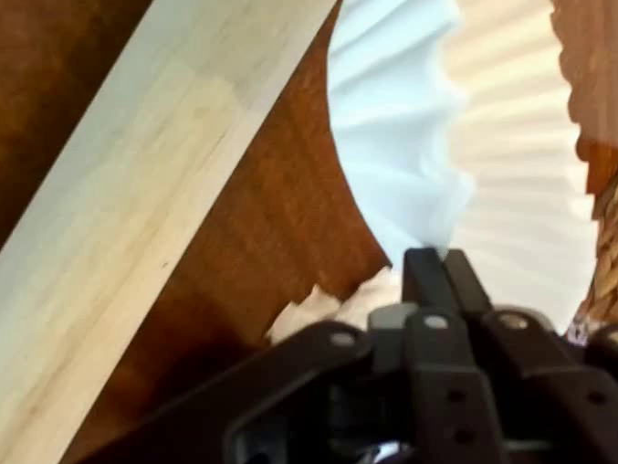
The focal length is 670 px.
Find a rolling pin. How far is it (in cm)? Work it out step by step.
Position in the image: (26, 359)
Opposite edges: (52, 167), (184, 247)
Apparent span = √((184 − 52)² + (247 − 167)²) = 154 px
Actual span ≈ 5.4 cm
Distance from the camera = focal length × actual span ÷ apparent span = 670 × 5.4 ÷ 154 = 23.5 cm
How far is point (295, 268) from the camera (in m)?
0.391
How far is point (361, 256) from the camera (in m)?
0.433
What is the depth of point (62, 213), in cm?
22.9
